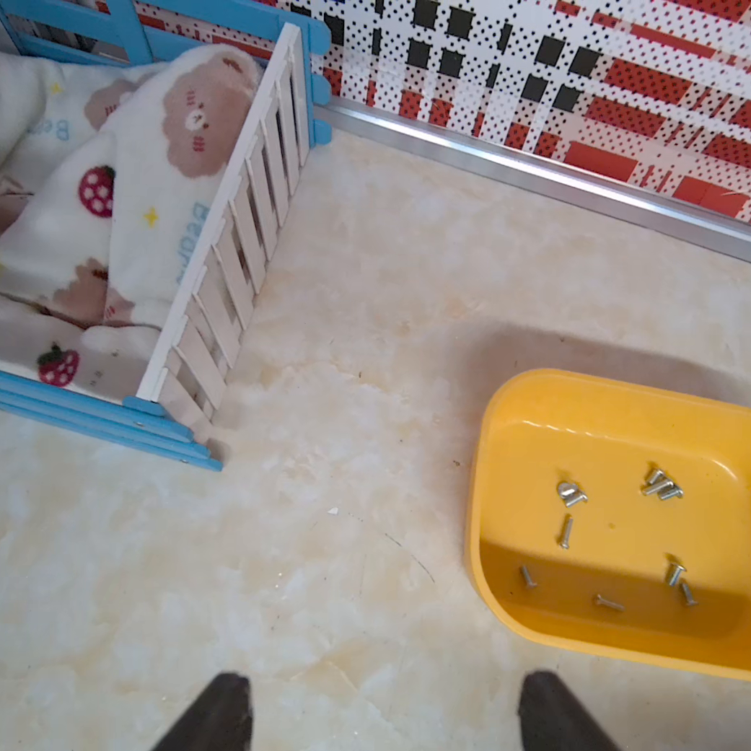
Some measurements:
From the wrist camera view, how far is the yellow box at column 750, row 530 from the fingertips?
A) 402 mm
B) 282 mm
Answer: A
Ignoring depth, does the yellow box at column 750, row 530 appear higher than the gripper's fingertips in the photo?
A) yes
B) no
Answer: A
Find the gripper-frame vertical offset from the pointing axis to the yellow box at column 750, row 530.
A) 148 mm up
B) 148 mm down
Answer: B
